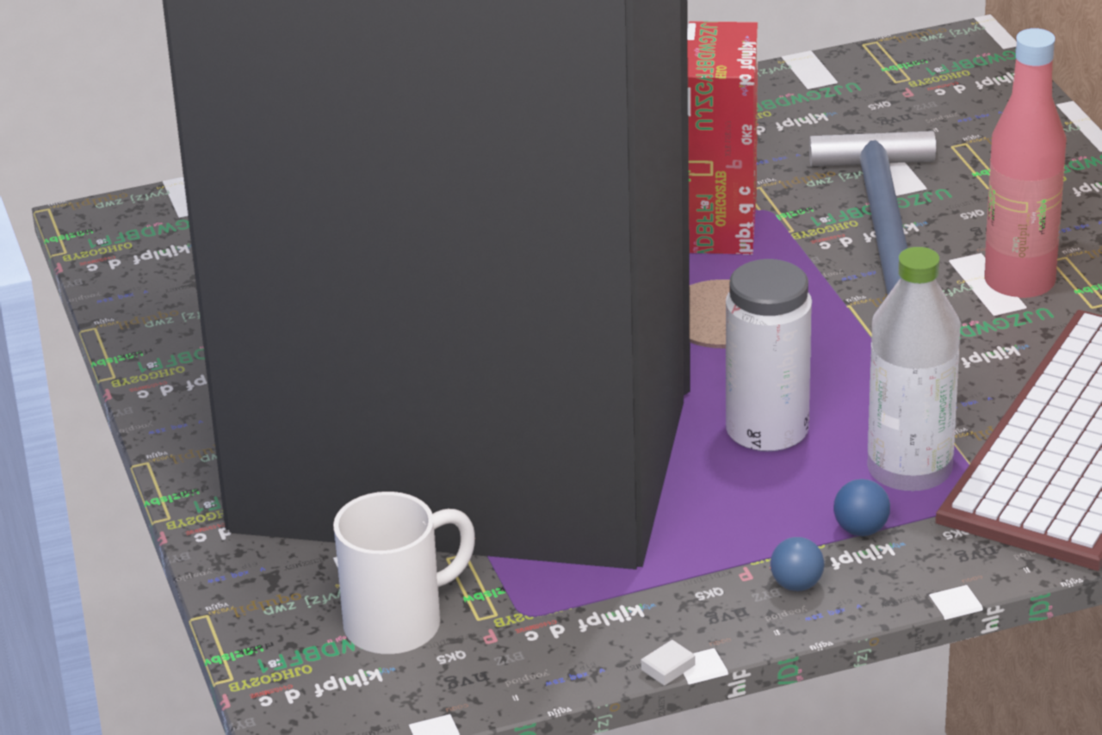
> How wide does the bottle at <1026, 177> measure?
0.2 ft.
> How much distance separates the camera from the box at <722, 136>?
8.5 ft.
> Does the ball at <862, 507> measure wider than 0.34 ft across?
No.
> What's the distance from my viewpoint to the bottle at <1026, 177>?
8.3 ft.
> What's the straight distance from the bottle at <1026, 177> over to the ball at <862, 507>?
1.2 ft.
> Tell me the distance from the viewpoint to the ball at <862, 507>.
7.6 ft.
